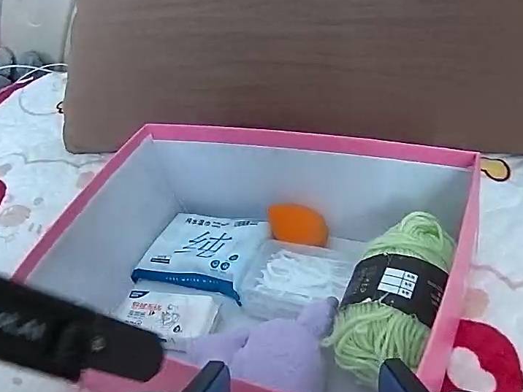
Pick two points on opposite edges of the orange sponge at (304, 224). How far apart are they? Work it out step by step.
Physical size ≈ 4.8 cm
Edges: (268, 220), (327, 228)
Size in the image = √((327 − 268)² + (228 − 220)²) = 60 px
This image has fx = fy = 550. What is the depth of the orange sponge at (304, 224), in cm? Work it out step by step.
Depth = focal length × physical size ÷ size in the image = 550 × 4.8 ÷ 60 = 44.0 cm
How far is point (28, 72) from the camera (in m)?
0.913
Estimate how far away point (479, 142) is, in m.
0.486
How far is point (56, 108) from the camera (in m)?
0.722
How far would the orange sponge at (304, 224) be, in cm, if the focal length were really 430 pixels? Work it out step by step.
Depth = focal length × physical size ÷ size in the image = 430 × 4.8 ÷ 60 = 34.4 cm
